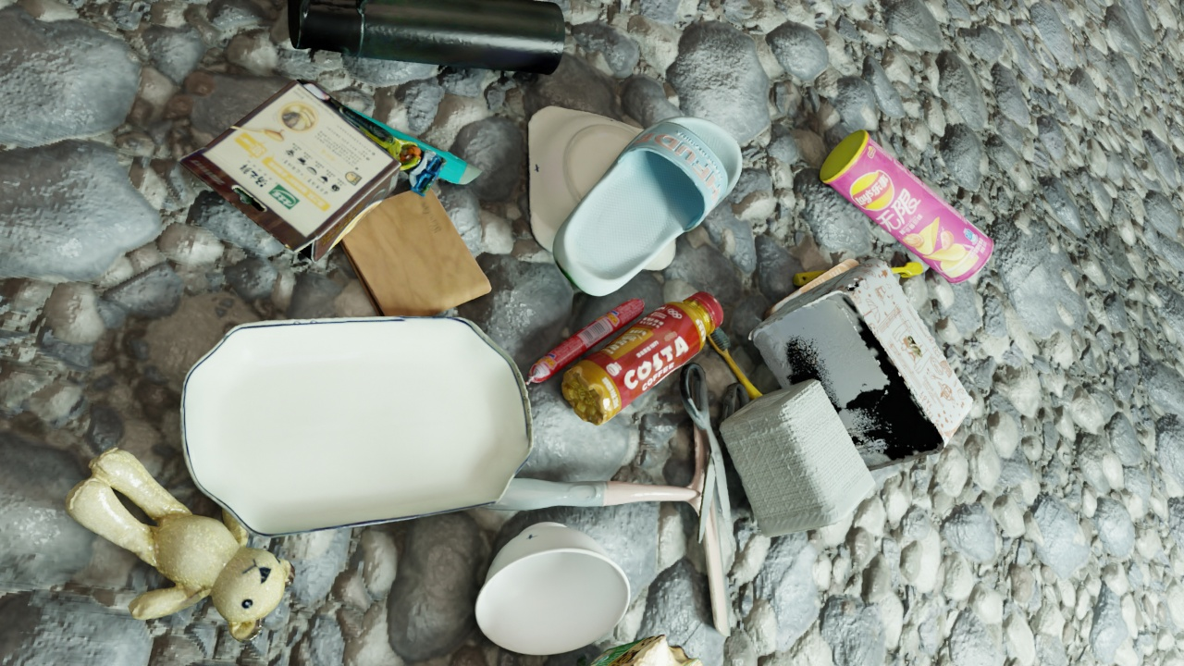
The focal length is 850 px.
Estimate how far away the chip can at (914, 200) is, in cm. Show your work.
Edges: (834, 148), (977, 271)
Actual span parallel to the image plane: about 22.0 cm
Span in the image = sqrt((977 - 834)^2 + (271 - 148)^2) = 189 px
Depth = focal length * actual span / span in the image = 850 * 22.0 / 189 = 98.9 cm
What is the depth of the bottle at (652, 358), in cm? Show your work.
Edges: (572, 408), (716, 300)
Actual span parallel to the image plane: about 16.6 cm
Span in the image = sqrt((716 - 572)^2 + (408 - 300)^2) = 180 px
Depth = focal length * actual span / span in the image = 850 * 16.6 / 180 = 78.4 cm
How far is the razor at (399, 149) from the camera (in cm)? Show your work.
Edges: (306, 81), (423, 195)
Actual span parallel to the image plane: about 14.1 cm
Span in the image = sqrt((423 - 306)^2 + (195 - 81)^2) = 163 px
Depth = focal length * actual span / span in the image = 850 * 14.1 / 163 = 73.5 cm
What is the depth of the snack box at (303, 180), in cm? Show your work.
Edges: (239, 120), (353, 225)
Actual span parallel to the image plane: about 12.4 cm
Span in the image = sqrt((353 - 239)^2 + (225 - 120)^2) = 155 px
Depth = focal length * actual span / span in the image = 850 * 12.4 / 155 = 68.0 cm
